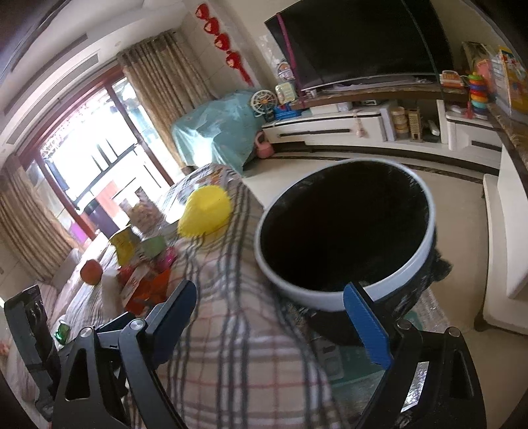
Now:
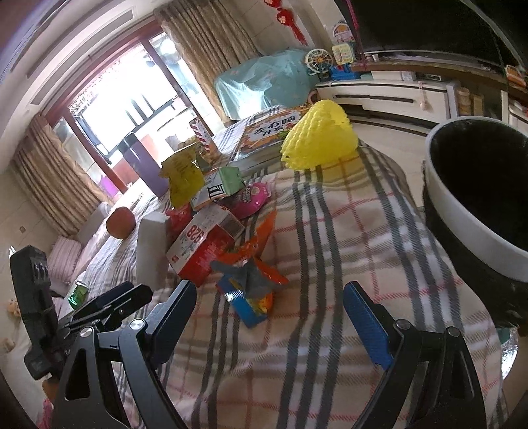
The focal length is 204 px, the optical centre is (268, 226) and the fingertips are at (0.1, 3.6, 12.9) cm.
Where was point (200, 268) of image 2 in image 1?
[139, 304]
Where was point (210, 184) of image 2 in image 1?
[139, 251]
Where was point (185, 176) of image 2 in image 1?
[124, 248]
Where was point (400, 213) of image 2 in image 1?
[224, 267]
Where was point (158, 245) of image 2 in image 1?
[114, 290]
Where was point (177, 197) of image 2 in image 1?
[121, 260]
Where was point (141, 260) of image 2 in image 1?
[104, 302]
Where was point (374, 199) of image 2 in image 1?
[216, 259]
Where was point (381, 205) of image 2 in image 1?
[217, 263]
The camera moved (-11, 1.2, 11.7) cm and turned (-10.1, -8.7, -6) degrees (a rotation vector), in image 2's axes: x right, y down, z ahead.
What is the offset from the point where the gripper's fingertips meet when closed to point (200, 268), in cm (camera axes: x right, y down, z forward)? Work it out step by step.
Match in image 1: (139, 304)
Lens distortion: too large to triangulate
Depth ≈ 19.4 cm
Right of the camera ≈ -6.9 cm
Down from the camera ≈ 4.2 cm
Offset = (right, down, depth) - fingertips = (-6.9, 4.2, 19.4) - (0.1, 3.6, 12.9) = (-7.0, 0.6, 6.5) cm
Between the fingers? no
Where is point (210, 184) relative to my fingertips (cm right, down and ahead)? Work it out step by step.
Match in image 1: (139, 251)
Lens distortion: too large to triangulate
Depth ≈ 20.5 cm
Right of the camera ≈ -6.1 cm
Down from the camera ≈ -4.5 cm
Offset = (right, down, depth) - fingertips = (-6.1, -4.5, 20.5) - (0.1, 3.6, 12.9) = (-6.2, -8.1, 7.6) cm
Between the fingers? no
